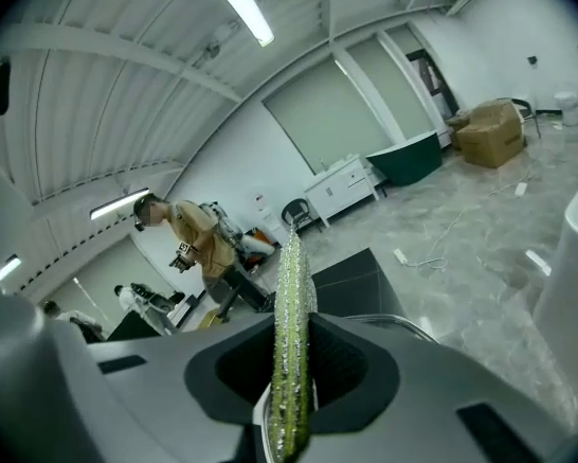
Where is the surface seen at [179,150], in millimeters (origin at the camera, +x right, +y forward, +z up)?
(-2246, 2699, 1646)

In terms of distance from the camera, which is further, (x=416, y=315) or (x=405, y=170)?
(x=405, y=170)

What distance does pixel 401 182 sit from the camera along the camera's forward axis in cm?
213.8

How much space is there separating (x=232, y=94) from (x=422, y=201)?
3158 millimetres

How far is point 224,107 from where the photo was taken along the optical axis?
237.5 centimetres

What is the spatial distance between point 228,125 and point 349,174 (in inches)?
100.09

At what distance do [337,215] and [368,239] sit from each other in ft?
4.187

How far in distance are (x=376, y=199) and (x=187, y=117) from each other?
11.118 ft

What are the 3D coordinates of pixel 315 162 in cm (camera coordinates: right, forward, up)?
(50.6, 285.0, 130.9)

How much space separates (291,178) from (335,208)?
3.521 ft

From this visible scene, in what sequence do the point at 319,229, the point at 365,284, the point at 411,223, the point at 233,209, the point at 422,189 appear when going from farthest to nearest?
1. the point at 233,209
2. the point at 319,229
3. the point at 422,189
4. the point at 411,223
5. the point at 365,284

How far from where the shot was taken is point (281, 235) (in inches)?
124.58

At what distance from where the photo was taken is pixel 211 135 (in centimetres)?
268.1

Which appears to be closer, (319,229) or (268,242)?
(319,229)

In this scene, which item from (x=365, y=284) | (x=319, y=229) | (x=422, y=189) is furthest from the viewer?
(x=319, y=229)

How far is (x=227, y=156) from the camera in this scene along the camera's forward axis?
3.024m

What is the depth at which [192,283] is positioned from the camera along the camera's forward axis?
12.492 feet

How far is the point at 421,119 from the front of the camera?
2.026 metres

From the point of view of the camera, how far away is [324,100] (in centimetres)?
234.7

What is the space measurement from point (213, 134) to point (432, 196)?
3.922 meters

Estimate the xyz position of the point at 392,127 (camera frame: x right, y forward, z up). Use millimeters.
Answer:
(1805, 2204, 1847)

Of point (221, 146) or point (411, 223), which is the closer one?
point (411, 223)

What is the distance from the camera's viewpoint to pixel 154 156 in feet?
7.275
